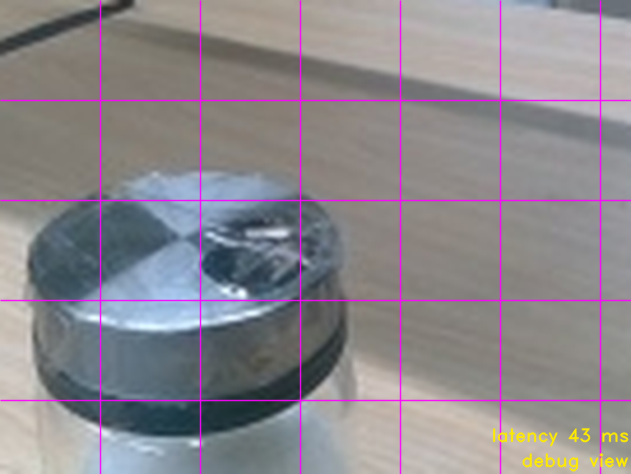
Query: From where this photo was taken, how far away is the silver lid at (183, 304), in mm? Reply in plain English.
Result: It's roughly 192 mm from the lens.
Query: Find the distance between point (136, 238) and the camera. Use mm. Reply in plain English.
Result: 210 mm or so.
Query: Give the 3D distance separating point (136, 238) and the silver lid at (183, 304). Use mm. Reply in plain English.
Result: Straight line: 25 mm.
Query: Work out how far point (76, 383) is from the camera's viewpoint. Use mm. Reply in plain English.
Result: About 195 mm from the camera.
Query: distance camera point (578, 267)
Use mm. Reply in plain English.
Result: Around 457 mm.
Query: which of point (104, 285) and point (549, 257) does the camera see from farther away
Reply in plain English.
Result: The more distant is point (549, 257).
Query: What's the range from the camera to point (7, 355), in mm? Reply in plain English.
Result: Its depth is about 399 mm.
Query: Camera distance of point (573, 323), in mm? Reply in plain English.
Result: It's 418 mm away.
